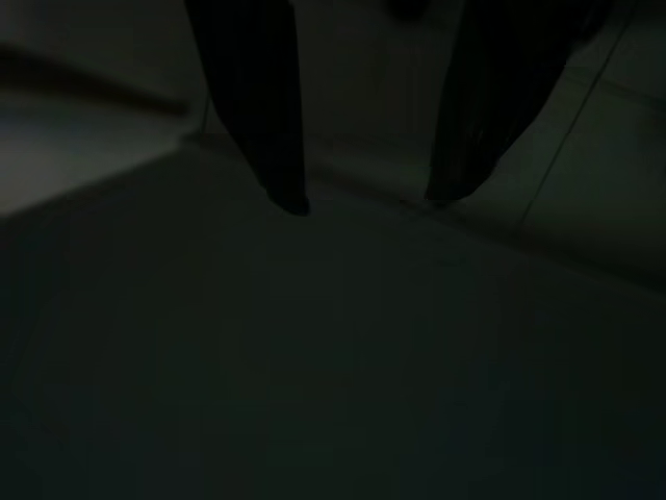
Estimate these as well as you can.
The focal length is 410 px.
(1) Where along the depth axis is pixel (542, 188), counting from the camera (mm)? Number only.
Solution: 736
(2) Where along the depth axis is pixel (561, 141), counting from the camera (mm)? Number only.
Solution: 689
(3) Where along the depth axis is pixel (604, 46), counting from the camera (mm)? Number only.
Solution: 611
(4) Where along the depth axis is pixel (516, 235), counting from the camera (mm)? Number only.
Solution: 780
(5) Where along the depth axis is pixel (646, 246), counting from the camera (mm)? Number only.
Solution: 806
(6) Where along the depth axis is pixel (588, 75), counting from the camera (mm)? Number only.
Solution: 631
